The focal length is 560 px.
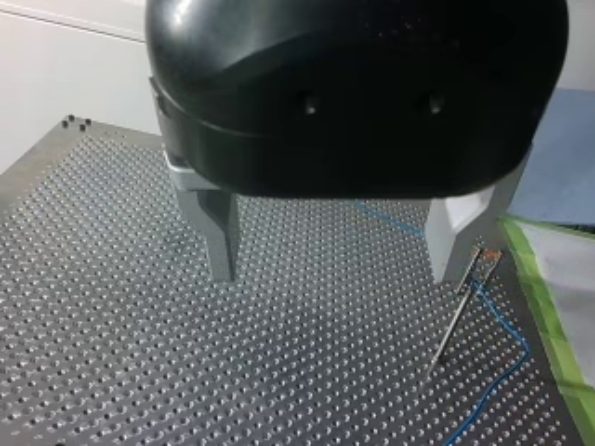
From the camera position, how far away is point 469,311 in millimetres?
790

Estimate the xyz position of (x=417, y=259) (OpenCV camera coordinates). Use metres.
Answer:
(0.186, 0.056, 0.877)

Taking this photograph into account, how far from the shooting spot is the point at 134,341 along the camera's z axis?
61.1 cm

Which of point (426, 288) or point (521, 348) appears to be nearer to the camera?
point (521, 348)

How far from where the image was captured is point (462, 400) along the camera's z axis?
0.641 metres

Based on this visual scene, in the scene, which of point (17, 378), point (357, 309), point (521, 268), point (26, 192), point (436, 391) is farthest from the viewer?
point (521, 268)

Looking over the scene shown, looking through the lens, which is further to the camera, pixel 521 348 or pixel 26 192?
pixel 26 192

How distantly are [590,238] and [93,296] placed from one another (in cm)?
90.3

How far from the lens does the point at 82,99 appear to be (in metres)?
1.549

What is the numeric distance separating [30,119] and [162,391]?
1286 millimetres

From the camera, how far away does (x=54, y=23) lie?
146.0cm

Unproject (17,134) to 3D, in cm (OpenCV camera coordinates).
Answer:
(-79.9, -25.2, 162.4)

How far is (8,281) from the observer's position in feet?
2.125

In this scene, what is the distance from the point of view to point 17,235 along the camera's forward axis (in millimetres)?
721

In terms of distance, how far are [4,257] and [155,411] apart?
294 mm

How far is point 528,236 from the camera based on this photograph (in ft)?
3.378

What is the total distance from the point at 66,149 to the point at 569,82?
4.368 ft

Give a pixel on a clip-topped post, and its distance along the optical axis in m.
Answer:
(458, 314), 0.656 m
